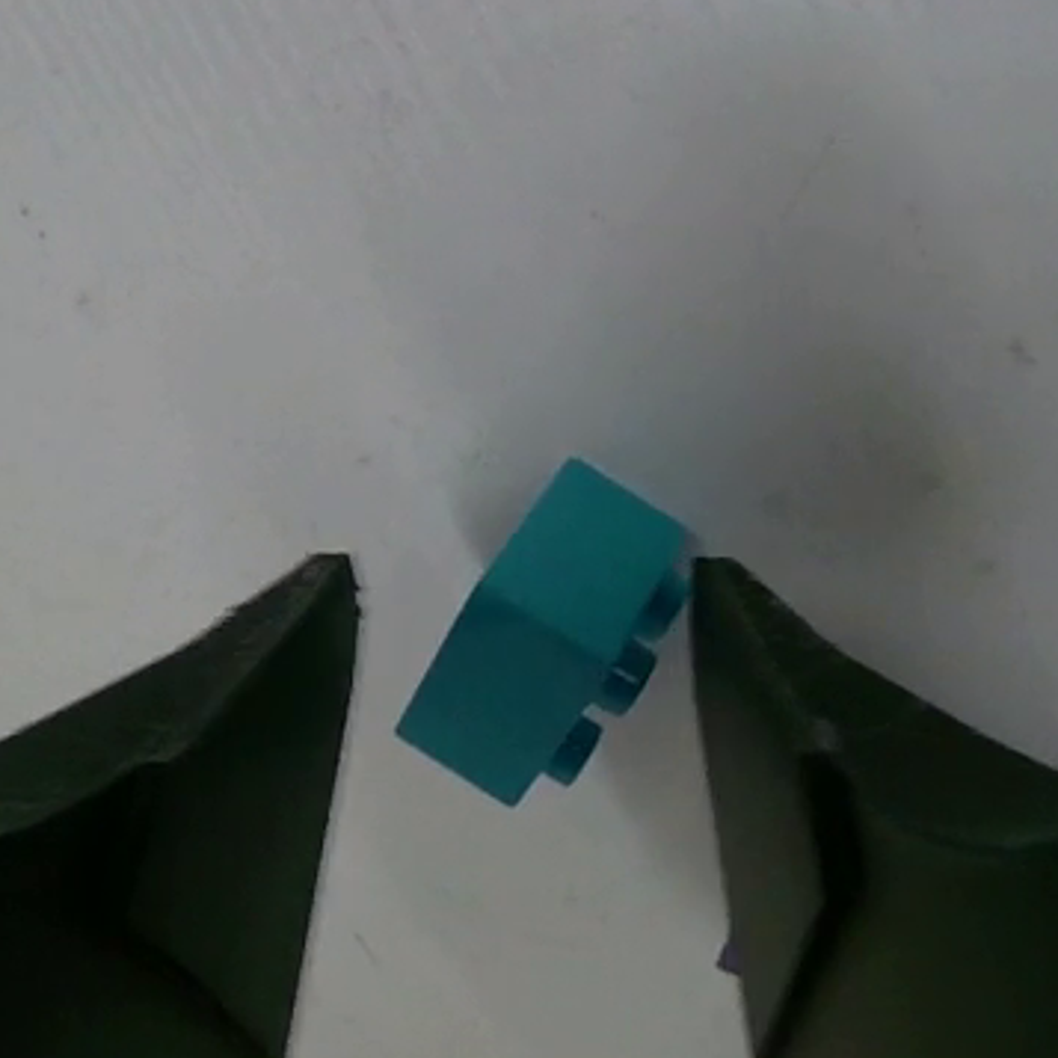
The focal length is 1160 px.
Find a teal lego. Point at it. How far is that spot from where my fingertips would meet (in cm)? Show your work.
Where the fingertips would meet: pixel (516, 582), depth ~ 14.9 cm
Teal lego: pixel (558, 629), depth ~ 13.8 cm
Ahead = object depth - fingertip depth = 13.8 - 14.9 = -1.1 cm
Right of the fingertips ~ 0.5 cm
Down from the fingertips ~ 0.4 cm
Distance = sqrt(ahead**2 + right**2 + down**2) = sqrt((-1.1)**2 + 0.5**2 + 0.4**2) = 1.3 cm
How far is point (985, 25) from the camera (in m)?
0.12
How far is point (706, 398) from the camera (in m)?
0.15
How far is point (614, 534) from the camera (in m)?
0.15
